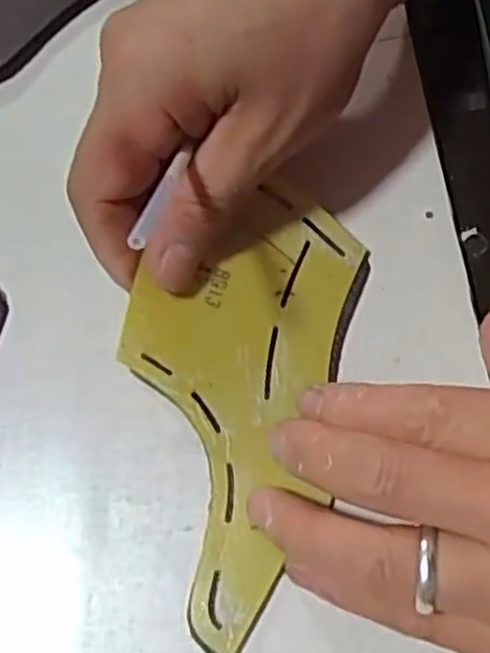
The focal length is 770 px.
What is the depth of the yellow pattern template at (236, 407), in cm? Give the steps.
Endpoints: (273, 189), (196, 642)
True size: about 14.5 cm
Size in pixels = sqrt((273 - 196)^2 + (642 - 189)^2) = 459 px
Depth = focal length * true size / size in pixels = 770 * 14.5 / 459 = 24.3 cm
